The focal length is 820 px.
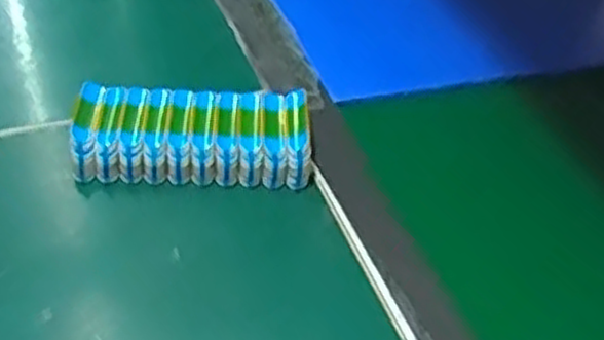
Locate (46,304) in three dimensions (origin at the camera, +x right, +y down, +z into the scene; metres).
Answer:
(-0.143, 0.075, 0.443)

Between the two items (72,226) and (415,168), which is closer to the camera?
(72,226)

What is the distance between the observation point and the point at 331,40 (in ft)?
2.19

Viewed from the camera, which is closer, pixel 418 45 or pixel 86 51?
pixel 418 45

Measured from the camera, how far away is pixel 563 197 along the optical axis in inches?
30.41

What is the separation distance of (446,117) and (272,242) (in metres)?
0.27

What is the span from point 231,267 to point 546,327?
1.474ft

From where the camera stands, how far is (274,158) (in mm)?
528

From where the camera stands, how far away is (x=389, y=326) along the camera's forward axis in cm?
45.6

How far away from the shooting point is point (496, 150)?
74.8 cm

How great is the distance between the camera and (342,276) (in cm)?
48.0

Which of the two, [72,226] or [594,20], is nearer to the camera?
[72,226]

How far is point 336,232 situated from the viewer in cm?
50.6

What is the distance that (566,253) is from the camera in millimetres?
794

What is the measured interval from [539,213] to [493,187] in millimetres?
55

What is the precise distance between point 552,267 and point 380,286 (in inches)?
14.83

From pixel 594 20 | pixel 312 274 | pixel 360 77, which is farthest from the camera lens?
pixel 594 20

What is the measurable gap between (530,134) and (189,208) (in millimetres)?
359

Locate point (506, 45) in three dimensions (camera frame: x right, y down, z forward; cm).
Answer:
(17.0, -10.3, 71.0)

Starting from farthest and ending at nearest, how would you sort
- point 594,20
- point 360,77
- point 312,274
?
1. point 594,20
2. point 360,77
3. point 312,274

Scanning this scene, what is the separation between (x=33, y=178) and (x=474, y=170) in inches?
15.79

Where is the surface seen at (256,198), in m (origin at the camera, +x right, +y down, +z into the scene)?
(-0.030, 0.019, 0.526)

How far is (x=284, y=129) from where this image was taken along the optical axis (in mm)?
537
